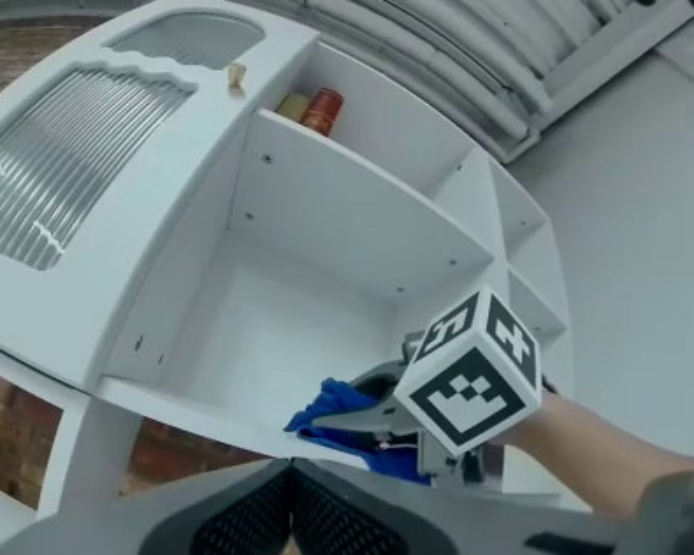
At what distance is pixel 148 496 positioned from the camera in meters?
0.049

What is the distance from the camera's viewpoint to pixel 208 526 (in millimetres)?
43

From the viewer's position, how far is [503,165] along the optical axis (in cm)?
141.5

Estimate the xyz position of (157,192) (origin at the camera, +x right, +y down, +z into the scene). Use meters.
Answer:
(-0.139, -0.071, 0.169)

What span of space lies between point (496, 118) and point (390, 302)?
1.000 m

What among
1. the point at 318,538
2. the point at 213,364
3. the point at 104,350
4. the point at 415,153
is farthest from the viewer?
the point at 415,153

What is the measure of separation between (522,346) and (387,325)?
40.5cm

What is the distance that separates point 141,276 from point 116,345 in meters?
0.052

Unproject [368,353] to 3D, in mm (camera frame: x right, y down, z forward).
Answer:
(44, 148, 509)

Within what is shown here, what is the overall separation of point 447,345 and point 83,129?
0.354 meters

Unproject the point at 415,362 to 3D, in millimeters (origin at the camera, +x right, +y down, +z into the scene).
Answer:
(48, 56, 174)

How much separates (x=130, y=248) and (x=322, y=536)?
19.7cm

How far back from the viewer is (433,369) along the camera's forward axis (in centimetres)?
14.7

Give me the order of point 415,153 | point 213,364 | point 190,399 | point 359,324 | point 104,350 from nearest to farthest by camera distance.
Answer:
point 104,350, point 190,399, point 213,364, point 359,324, point 415,153

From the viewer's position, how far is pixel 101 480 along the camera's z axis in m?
0.135

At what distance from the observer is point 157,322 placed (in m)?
0.219

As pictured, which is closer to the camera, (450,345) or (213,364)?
(450,345)

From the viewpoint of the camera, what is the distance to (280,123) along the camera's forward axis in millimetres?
289

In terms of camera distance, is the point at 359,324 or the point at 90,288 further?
the point at 359,324

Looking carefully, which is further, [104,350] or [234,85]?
[234,85]

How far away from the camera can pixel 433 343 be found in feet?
0.583

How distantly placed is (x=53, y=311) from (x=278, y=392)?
34.9 centimetres

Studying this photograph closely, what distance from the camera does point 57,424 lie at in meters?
0.228
